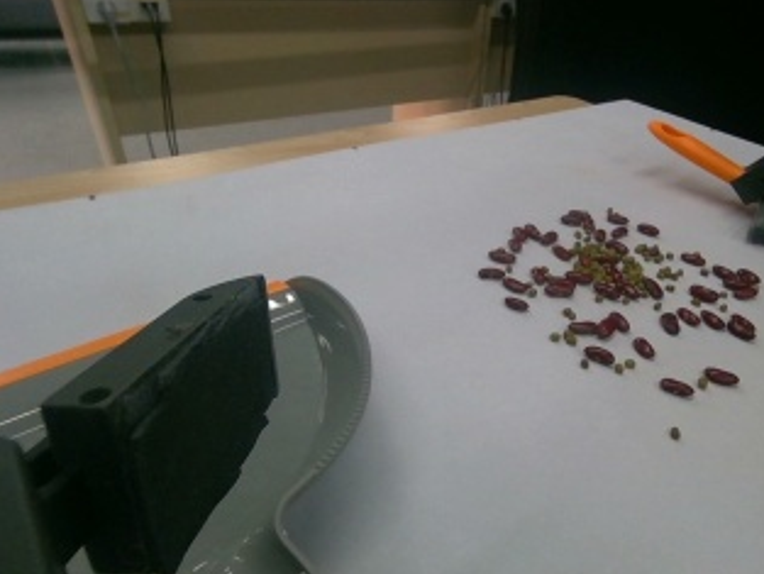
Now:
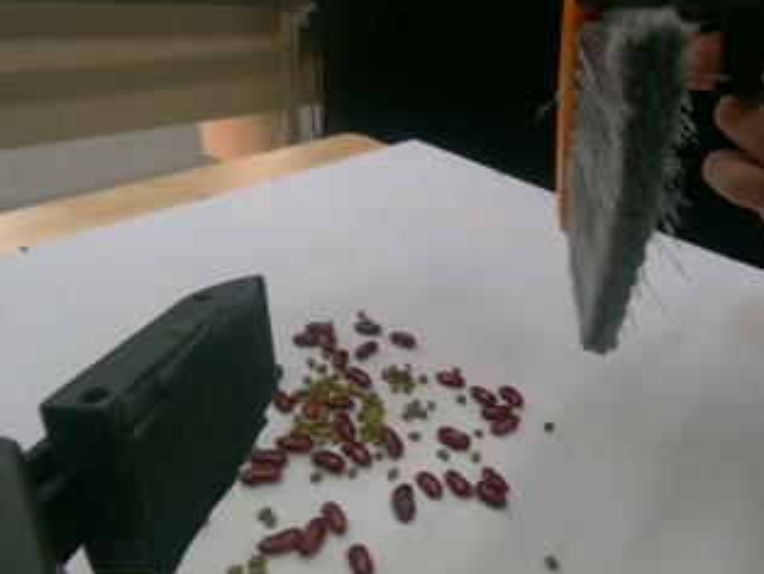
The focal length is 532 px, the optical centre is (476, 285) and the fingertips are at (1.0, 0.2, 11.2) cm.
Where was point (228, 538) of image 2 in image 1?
[544, 320]
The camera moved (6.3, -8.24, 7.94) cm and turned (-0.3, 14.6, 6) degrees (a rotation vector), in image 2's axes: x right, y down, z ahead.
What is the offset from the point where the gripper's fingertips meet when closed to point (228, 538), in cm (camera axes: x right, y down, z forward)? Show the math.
Same point in image 1: (544, 320)
Lens distortion: small
Without the rotation = (544, 320) rotated by (0.3, -14.6, -6) degrees = (411, 317)
Disparity in y = 317 - 538 = -221 px
Pixels from centre = 317 - 285 = 32 px
Depth = (focal length * move down - pixels from centre * move ahead) / disparity = (532 * (-8.24) - 32 * 7.94) / (-221) = (-4383.68 - 254.08) / (-221) = -4637.76 / (-221) = 21.0 cm
Right of the camera: about -9.9 cm
Down from the camera: about 10.1 cm
Offset = (right, down, depth) - fingertips = (-9.9, 10.1, 21.0) - (1.0, 0.2, 11.2) = (-10.9, 9.9, 9.8) cm
Between the fingers? no
